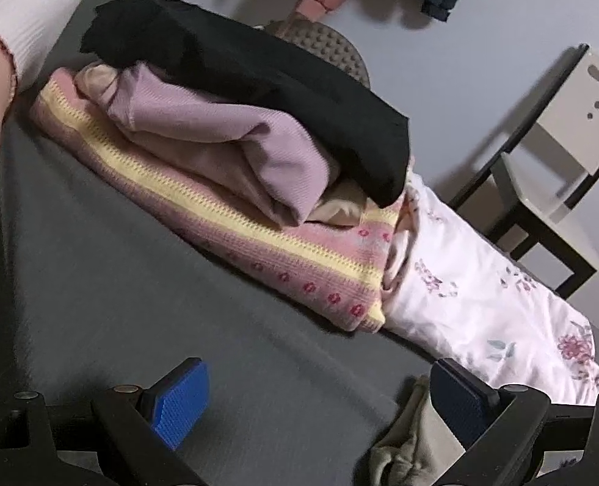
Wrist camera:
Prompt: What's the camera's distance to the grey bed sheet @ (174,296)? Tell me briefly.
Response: Close to 23.6cm.

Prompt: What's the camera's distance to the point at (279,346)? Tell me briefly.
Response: Close to 25.3cm.

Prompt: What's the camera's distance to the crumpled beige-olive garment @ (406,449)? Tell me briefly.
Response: Close to 22.8cm.

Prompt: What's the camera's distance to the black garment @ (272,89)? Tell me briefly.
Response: Close to 24.6cm.

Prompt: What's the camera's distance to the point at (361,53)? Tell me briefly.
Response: Close to 149.3cm.

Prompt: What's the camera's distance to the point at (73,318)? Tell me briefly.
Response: Close to 19.4cm.

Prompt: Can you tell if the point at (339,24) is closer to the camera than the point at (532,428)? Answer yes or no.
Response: no

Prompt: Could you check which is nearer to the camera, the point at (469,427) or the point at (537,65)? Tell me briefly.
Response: The point at (469,427) is closer to the camera.

